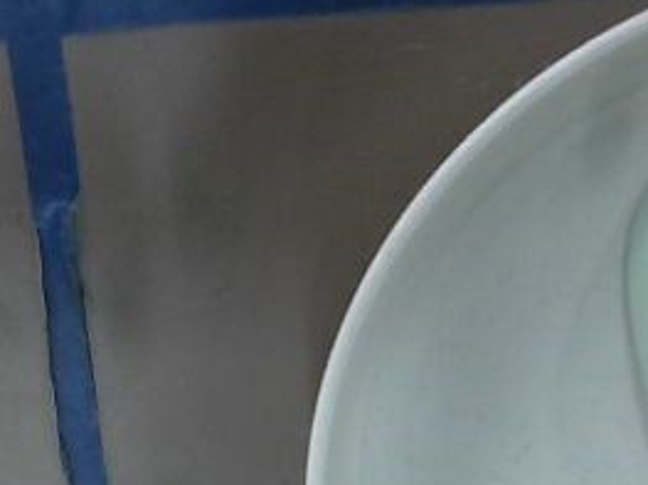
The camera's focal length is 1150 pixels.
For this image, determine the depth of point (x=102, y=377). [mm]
230
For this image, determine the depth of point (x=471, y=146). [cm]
20
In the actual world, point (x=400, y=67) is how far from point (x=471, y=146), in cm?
3
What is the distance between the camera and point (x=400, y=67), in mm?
222
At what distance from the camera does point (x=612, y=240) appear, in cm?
23
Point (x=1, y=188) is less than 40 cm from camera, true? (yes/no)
Yes
